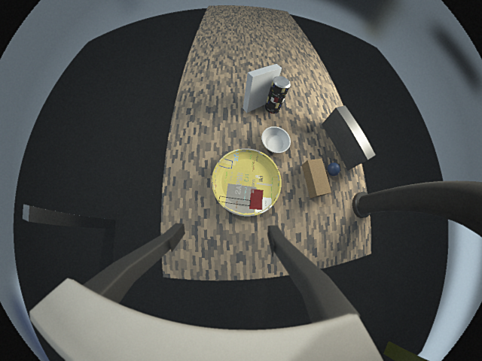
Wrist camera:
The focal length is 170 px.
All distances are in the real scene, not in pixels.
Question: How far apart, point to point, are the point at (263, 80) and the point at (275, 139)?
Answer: approx. 0.183m

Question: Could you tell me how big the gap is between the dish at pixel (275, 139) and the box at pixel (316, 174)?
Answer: approx. 0.064m

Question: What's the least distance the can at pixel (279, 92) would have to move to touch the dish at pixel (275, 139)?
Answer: approx. 0.069m

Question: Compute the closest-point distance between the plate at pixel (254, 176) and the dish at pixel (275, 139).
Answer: approx. 0.016m

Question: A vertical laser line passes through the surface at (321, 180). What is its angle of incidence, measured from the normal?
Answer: approx. 0°

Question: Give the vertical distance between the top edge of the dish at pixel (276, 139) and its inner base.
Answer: approx. 0.024m

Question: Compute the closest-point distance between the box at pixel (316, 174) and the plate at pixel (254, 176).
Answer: approx. 0.084m

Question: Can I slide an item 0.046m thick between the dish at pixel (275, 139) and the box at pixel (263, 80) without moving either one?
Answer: yes

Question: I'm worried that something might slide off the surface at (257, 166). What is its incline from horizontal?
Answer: approx. 1°

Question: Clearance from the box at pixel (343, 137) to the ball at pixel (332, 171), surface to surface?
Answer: approx. 0.054m

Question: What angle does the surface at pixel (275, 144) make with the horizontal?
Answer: approx. 0°

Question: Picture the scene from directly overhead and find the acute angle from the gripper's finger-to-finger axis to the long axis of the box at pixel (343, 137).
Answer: approx. 66°

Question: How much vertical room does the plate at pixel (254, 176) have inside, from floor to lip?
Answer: approx. 0.017m

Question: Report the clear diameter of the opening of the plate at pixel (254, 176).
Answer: approx. 0.181m

